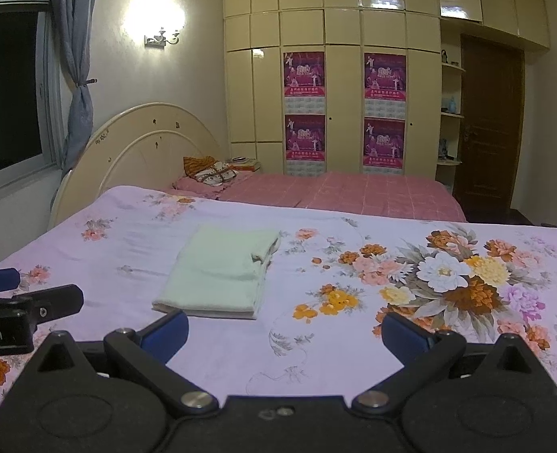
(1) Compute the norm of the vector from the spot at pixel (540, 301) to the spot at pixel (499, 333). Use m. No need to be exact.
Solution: Estimated: 0.16 m.
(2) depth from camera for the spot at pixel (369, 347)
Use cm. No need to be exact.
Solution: Maybe 38 cm.
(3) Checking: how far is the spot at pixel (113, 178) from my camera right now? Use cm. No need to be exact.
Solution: The camera is 151 cm from the spot at pixel (113, 178).
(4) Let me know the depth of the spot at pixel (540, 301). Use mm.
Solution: About 398 mm.
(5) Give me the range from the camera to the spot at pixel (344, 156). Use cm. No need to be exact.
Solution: Depth: 277 cm.
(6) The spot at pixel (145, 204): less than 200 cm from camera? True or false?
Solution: true
